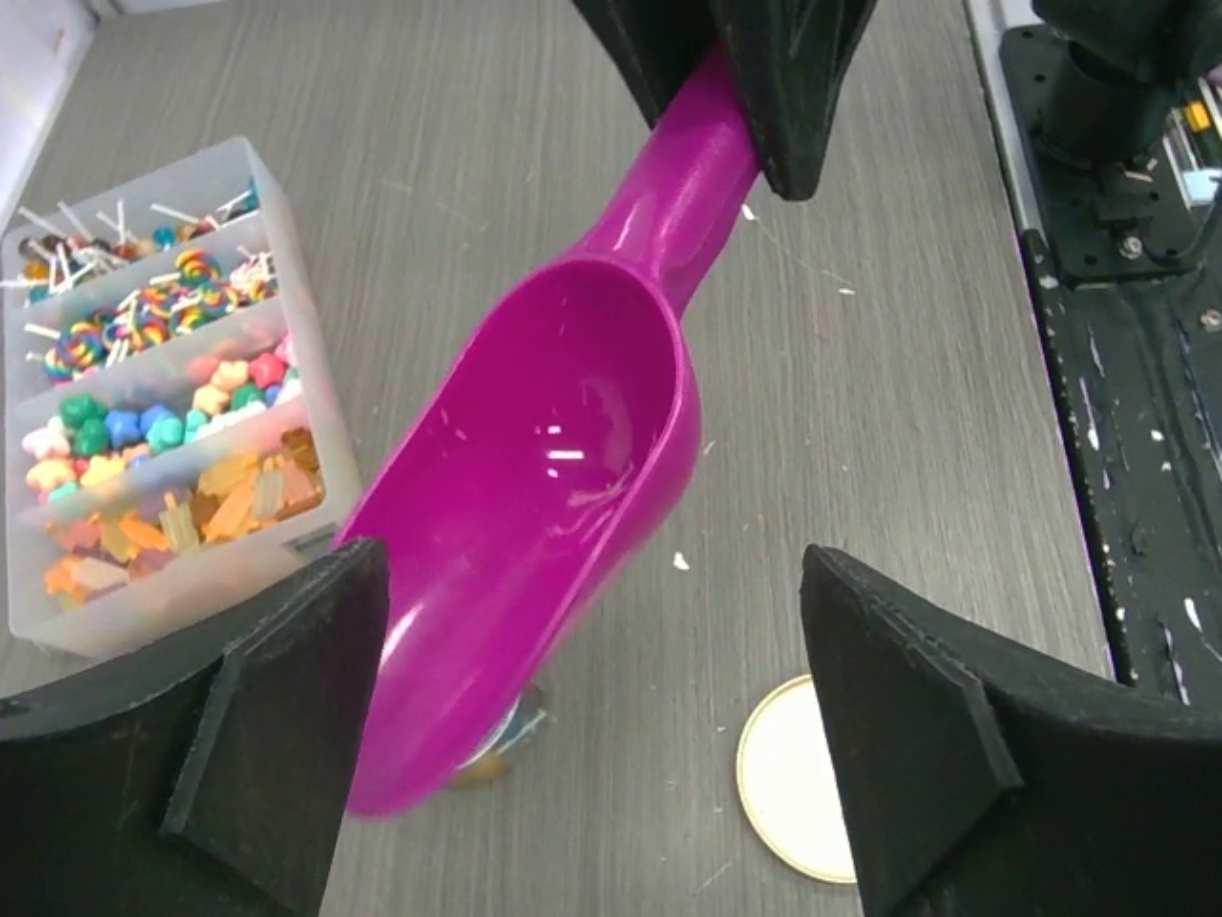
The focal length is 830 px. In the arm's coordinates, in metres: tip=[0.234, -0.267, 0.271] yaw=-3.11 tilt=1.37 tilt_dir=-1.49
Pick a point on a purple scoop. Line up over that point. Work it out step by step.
Purple scoop: pixel (537, 472)
Where the gripper would land: (714, 765)
Gap right in the image ≈ -0.019 m
Gap up in the image ≈ 0.035 m
Image right, in the arm's axes = (cos(yaw), sin(yaw)) = (cos(-3.11), sin(-3.11)) = (-1.000, -0.032)
Image up, in the arm's axes = (-sin(yaw), cos(yaw)) = (0.032, -1.000)
Move = gap right * image right + gap up * image up = -0.019 * (-1.000, -0.032) + 0.035 * (0.032, -1.000) = (0.020, -0.034) m
Target = tip + move = (0.234, -0.267) + (0.020, -0.034) = (0.254, -0.301) m
Distance to move = sqrt(0.020^2 + (-0.034)^2) = 0.039 m
Lined up already (within 0.02 m)? 0.039 >= 0.02, so no
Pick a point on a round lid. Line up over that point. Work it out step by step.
Round lid: pixel (783, 759)
Where the gripper would land: (714, 765)
Gap right in the image ≈ 0.031 m
Gap up in the image ≈ 0.002 m
Image right, in the arm's axes = (cos(yaw), sin(yaw)) = (cos(-3.11), sin(-3.11)) = (-1.000, -0.032)
Image up, in the arm's axes = (-sin(yaw), cos(yaw)) = (0.032, -1.000)
Move = gap right * image right + gap up * image up = 0.031 * (-1.000, -0.032) + 0.002 * (0.032, -1.000) = (-0.031, -0.003) m
Target = tip + move = (0.234, -0.267) + (-0.031, -0.003) = (0.203, -0.270) m
Distance to move = sqrt((-0.031)^2 + (-0.003)^2) = 0.031 m
Lined up already (within 0.02 m)? 0.031 >= 0.02, so no
